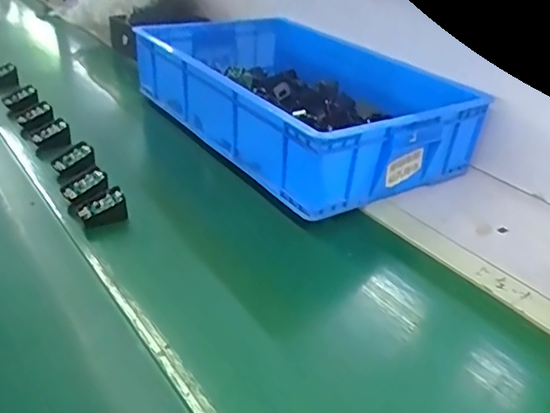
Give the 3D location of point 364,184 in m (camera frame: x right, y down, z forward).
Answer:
(0.138, -0.034, 0.827)

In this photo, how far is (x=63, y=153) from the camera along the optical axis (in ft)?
3.089

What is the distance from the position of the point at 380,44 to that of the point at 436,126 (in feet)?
3.130

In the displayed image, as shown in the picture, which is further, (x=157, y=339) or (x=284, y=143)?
(x=284, y=143)

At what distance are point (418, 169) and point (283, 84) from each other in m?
0.385

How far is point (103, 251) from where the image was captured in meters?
0.781

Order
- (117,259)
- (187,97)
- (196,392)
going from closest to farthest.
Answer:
(196,392)
(117,259)
(187,97)

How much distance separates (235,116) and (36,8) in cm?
152.0

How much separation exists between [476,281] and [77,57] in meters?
1.777

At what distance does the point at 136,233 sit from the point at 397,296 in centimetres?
39.0

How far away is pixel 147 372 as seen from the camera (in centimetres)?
56.2

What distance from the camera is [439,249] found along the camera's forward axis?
765 millimetres

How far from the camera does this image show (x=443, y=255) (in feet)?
2.469

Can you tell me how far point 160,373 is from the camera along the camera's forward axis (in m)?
0.563

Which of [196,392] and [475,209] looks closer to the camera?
[196,392]

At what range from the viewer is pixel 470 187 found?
948mm

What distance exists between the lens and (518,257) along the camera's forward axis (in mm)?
761

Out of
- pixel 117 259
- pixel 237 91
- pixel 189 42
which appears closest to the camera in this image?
pixel 117 259

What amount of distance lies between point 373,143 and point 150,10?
1029 millimetres

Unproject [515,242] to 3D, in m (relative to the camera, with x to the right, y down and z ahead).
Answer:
(0.361, 0.054, 0.800)

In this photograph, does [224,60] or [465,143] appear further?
[224,60]

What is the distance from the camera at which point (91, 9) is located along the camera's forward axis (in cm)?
152.2

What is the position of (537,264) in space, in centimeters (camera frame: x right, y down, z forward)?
(36.8, 8.1, 74.8)
